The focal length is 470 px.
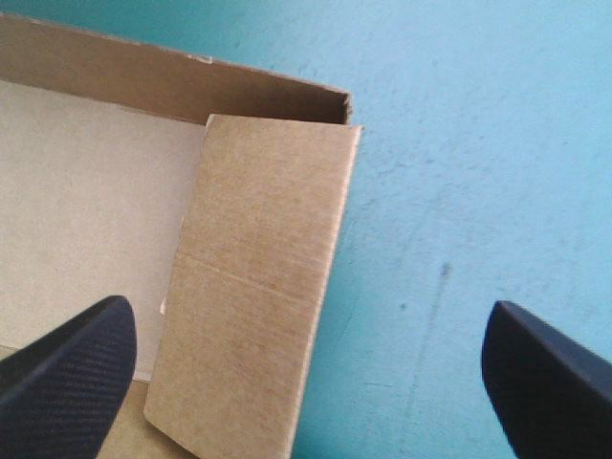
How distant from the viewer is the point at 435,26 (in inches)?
13.34

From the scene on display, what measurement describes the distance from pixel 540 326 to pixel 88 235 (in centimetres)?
30.3

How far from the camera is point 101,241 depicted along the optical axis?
330 mm

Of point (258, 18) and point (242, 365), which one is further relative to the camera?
point (258, 18)

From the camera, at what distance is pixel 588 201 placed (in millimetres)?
328

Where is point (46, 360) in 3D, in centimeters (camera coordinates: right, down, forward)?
(-4.7, 2.8, 8.7)

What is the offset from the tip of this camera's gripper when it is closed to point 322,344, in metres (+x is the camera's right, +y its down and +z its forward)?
(0.011, 0.062, 0.200)

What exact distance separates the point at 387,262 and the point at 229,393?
0.142 meters

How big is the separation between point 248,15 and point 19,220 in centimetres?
21.6

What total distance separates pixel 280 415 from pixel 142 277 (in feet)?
0.508

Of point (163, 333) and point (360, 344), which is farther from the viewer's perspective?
point (360, 344)

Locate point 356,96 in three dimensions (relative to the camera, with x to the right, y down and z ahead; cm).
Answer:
(3.7, -7.9, 33.7)

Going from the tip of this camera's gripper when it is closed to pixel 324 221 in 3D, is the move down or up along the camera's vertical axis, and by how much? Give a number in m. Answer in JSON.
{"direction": "up", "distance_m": 0.026}

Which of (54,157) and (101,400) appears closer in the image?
(101,400)

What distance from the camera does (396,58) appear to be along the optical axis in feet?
1.109

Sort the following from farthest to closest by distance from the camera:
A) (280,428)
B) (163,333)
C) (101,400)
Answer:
(163,333) > (280,428) > (101,400)

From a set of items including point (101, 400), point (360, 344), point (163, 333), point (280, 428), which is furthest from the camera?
point (360, 344)

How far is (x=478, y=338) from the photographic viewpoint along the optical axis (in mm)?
322

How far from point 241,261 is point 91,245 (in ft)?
0.481

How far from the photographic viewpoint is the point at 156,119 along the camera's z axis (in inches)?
13.26

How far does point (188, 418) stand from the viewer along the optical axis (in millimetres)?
251

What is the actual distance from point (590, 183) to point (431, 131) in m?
0.114

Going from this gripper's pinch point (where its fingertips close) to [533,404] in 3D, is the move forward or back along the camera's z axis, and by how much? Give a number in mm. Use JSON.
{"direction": "back", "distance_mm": 23}

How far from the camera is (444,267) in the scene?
32.6cm

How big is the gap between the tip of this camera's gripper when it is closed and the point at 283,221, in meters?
0.109

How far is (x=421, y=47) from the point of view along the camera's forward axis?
338 mm

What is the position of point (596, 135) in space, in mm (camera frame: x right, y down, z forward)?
(203, -50, 332)
